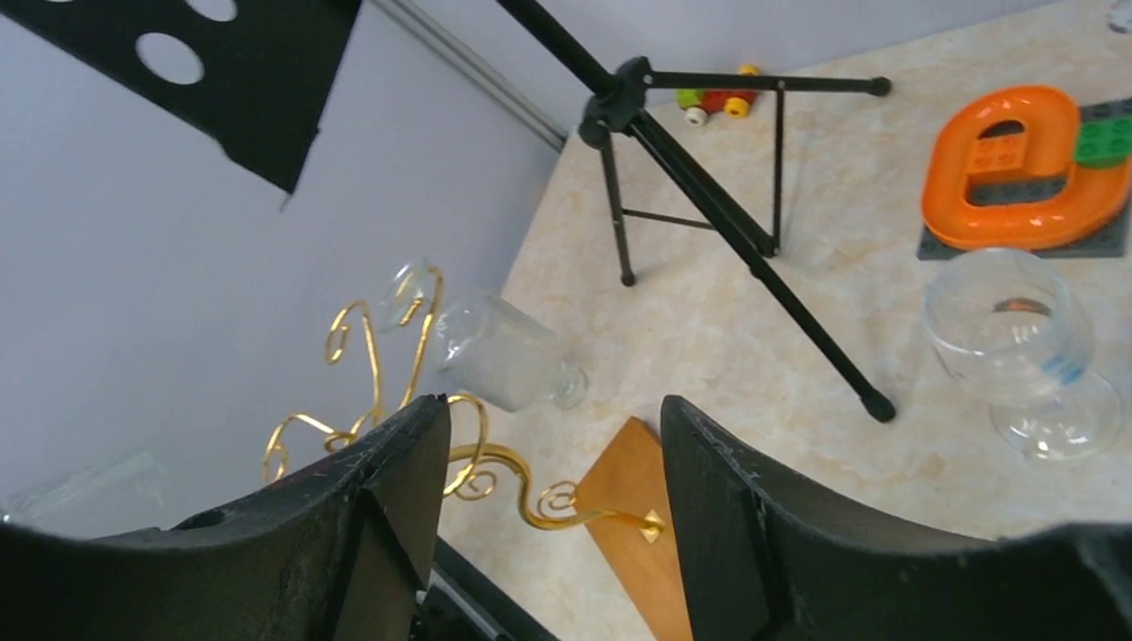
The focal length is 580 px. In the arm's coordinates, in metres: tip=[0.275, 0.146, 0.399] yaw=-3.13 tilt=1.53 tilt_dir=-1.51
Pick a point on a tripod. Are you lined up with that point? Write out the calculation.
Tripod: pixel (614, 107)
Spot straight below the gripper: (960, 611)
Error right in the image ≈ -0.049 m
Error up in the image ≈ 0.309 m
Image right, in the arm's axes = (cos(yaw), sin(yaw)) = (cos(-3.13), sin(-3.13)) = (-1.000, -0.012)
Image up, in the arm's axes = (-sin(yaw), cos(yaw)) = (0.012, -1.000)
Move = error right × image right + error up × image up = -0.049 × (-1.000, -0.012) + 0.309 × (0.012, -1.000) = (0.053, -0.308) m
Target = tip + move = (0.275, 0.146) + (0.053, -0.308) = (0.328, -0.162) m
Distance to move = √(0.053² + (-0.308)²) = 0.313 m
Lined up (within 0.02 m)? 0.313 ≥ 0.02, so no
